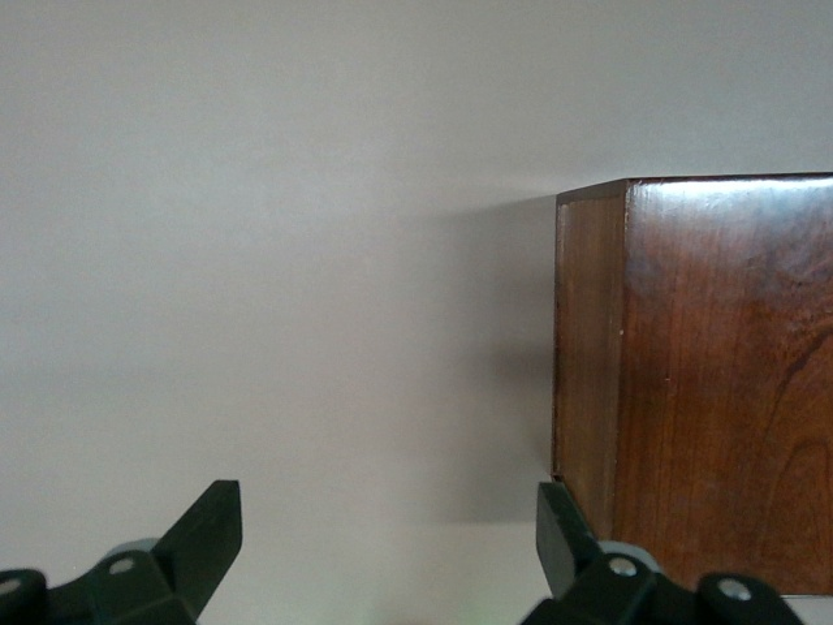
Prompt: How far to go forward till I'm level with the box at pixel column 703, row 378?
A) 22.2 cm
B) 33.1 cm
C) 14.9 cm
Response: A

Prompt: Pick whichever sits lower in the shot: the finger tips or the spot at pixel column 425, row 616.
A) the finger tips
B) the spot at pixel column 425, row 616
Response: B

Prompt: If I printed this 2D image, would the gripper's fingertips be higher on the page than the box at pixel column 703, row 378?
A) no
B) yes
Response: A

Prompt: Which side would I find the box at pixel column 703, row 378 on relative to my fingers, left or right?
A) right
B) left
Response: A

